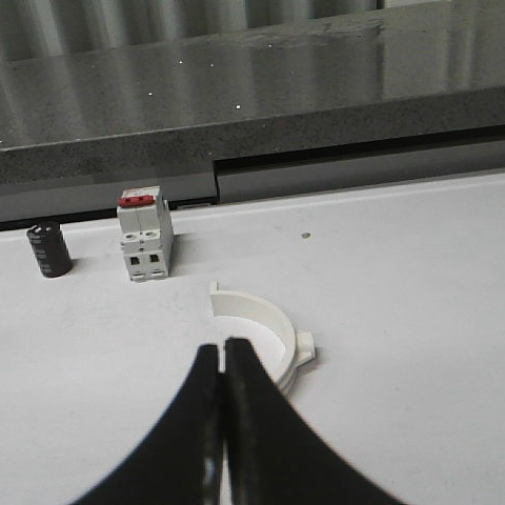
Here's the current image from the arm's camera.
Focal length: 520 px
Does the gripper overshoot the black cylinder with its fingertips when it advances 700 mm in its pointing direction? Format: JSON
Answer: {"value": true}
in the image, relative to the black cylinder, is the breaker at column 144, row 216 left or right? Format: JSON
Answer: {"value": "right"}
